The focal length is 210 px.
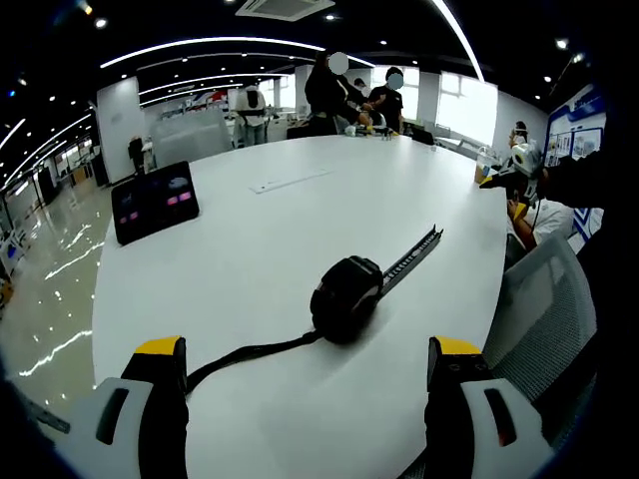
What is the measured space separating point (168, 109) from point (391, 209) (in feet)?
23.787

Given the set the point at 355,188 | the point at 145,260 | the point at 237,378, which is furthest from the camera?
the point at 355,188

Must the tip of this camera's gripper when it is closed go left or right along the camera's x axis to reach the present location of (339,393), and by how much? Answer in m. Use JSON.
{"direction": "right", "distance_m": 0.023}

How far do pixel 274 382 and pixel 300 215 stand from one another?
33.9 cm

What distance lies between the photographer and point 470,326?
0.227m

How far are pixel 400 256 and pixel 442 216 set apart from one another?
24.5cm

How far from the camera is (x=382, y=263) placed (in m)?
0.334

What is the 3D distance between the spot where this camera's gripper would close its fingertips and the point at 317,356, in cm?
11.7

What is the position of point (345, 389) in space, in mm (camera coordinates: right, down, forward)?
(33, 151, 180)

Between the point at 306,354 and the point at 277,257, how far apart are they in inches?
6.74

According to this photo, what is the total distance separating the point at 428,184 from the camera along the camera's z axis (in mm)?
668

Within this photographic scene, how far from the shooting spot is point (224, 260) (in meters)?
0.329

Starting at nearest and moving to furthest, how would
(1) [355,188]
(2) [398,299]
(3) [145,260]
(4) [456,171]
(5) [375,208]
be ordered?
(2) [398,299] < (3) [145,260] < (5) [375,208] < (1) [355,188] < (4) [456,171]

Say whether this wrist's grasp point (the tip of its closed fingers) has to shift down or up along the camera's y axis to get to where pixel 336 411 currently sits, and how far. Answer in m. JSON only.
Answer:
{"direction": "down", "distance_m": 0.108}

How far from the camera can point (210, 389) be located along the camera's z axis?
0.544 feet

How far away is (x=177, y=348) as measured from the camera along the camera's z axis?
0.076 m

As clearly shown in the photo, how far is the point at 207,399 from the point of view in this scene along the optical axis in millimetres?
156

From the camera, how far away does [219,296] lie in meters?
0.271

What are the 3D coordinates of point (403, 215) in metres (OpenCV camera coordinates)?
(0.214, -0.069, 0.470)

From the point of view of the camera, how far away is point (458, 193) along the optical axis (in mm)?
633

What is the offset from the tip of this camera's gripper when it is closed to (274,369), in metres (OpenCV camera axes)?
(-0.047, 0.077, 0.080)

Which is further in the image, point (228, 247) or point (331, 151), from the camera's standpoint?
point (331, 151)

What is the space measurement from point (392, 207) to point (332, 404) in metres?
0.455

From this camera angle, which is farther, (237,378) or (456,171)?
(456,171)

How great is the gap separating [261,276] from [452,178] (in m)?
0.929

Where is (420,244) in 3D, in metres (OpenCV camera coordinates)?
(0.201, 0.002, 0.363)

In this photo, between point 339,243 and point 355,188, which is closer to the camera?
point 339,243
